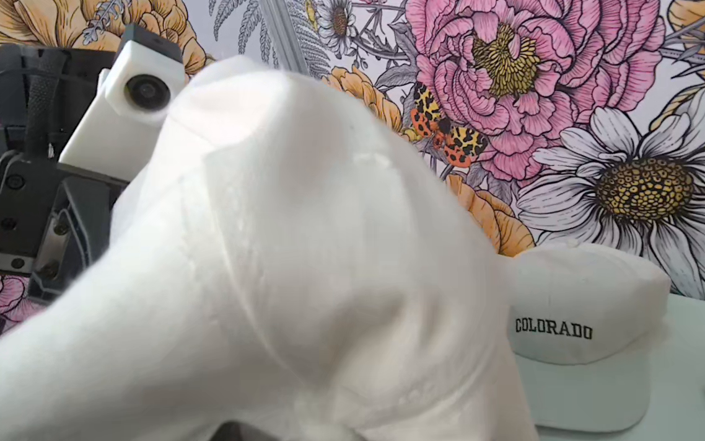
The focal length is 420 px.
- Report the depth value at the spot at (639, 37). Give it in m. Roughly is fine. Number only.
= 0.44
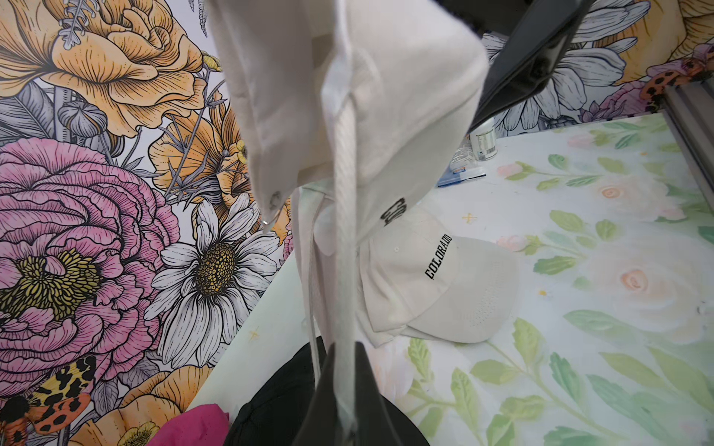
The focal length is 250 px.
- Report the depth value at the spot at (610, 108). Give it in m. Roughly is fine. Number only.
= 0.54
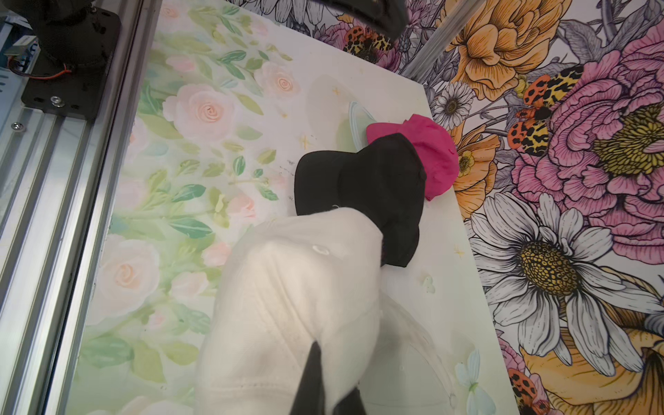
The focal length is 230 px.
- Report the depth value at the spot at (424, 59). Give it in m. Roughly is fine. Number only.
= 0.71
